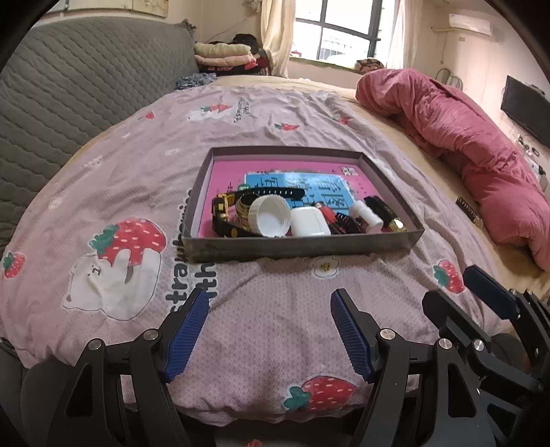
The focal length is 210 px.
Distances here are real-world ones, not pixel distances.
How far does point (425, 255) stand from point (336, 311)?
22.7 cm

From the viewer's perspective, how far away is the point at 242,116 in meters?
0.56

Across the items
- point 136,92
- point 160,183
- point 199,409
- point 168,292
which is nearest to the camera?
point 199,409

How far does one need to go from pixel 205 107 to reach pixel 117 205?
20.87 inches

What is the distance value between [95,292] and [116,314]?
4.0cm

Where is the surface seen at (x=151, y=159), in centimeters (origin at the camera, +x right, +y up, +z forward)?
(-25.0, 16.0, 37.0)

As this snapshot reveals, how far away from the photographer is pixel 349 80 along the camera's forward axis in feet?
7.29

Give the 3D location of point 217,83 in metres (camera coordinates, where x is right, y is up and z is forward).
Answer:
(-0.362, 1.023, 1.128)

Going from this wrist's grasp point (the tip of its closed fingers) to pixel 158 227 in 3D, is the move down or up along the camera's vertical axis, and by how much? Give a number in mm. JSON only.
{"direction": "up", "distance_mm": 46}

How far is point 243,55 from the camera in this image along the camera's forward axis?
4.343 feet

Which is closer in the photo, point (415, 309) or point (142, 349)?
point (142, 349)

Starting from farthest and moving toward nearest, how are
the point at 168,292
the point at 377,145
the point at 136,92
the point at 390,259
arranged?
the point at 136,92 > the point at 377,145 > the point at 390,259 > the point at 168,292

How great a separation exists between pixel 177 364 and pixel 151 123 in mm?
680

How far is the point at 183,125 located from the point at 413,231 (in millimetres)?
597

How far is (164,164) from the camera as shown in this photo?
14.01 inches

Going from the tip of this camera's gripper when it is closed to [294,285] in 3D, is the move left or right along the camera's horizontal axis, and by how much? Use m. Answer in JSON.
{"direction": "right", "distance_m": 0.024}

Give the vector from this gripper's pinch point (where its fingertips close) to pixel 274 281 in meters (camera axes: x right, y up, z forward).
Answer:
(0.004, -0.014, 0.090)

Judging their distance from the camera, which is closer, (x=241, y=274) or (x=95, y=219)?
(x=241, y=274)

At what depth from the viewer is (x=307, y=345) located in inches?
6.95

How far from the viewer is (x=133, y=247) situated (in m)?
0.22

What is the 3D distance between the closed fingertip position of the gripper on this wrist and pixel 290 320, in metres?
0.08

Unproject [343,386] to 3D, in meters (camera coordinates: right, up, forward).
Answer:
(0.068, -0.141, 0.154)

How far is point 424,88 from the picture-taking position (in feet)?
1.76

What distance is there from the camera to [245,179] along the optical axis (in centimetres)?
33.5

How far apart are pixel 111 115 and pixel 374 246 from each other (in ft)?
3.07

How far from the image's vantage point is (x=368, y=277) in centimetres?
23.2

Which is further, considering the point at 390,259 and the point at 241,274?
the point at 390,259
